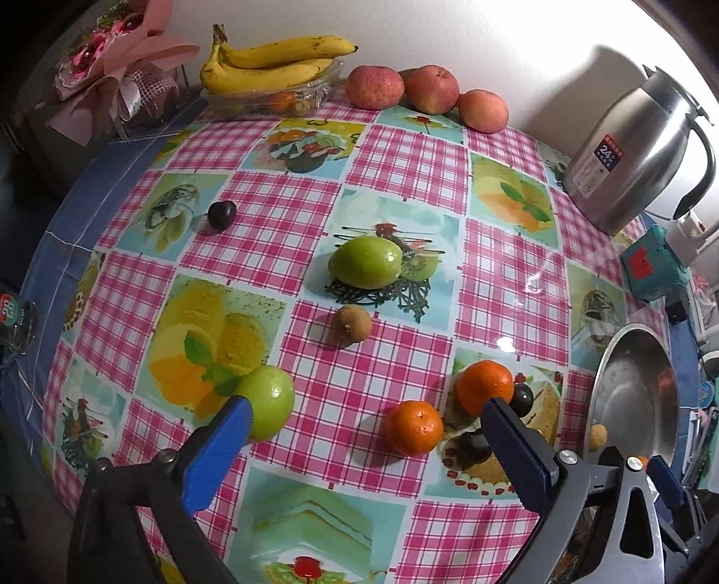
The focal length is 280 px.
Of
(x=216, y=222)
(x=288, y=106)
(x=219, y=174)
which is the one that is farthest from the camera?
(x=288, y=106)

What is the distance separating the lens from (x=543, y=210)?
25.6cm

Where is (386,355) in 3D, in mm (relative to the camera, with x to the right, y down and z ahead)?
(16, 28, 196)

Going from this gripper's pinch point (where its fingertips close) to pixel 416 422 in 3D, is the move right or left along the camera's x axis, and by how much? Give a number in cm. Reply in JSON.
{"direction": "right", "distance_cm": 3.1}

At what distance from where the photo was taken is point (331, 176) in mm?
247

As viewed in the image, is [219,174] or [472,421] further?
[219,174]

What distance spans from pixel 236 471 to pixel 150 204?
299mm

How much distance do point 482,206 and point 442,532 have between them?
295 mm

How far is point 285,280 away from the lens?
0.690 ft

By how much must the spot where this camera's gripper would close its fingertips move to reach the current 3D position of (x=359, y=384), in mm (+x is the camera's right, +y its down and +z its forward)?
(-3, 12, 57)

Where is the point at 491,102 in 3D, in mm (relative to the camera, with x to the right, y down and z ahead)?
(169, -285, 255)

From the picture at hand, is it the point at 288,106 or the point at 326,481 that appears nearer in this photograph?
the point at 326,481

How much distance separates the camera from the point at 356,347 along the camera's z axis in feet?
0.645

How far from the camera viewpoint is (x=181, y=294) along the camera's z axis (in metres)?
0.200

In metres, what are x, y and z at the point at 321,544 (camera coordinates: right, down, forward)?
(-0.030, 0.160, 0.143)

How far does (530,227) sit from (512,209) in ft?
0.089

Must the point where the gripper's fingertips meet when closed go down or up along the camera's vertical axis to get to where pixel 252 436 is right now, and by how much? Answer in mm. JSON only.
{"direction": "down", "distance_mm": 37}

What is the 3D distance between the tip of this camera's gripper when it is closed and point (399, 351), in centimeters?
7.2

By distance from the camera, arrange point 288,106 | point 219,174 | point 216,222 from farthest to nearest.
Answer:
point 288,106 > point 219,174 > point 216,222

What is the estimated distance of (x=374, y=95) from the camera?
0.885ft

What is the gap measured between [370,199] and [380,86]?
0.605ft

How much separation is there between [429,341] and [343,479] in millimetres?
117

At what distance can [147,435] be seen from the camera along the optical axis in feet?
0.516

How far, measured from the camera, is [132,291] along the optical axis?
0.197 m

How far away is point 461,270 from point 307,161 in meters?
0.190

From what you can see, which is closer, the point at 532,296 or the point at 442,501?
the point at 442,501

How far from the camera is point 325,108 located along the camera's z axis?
30.0 centimetres
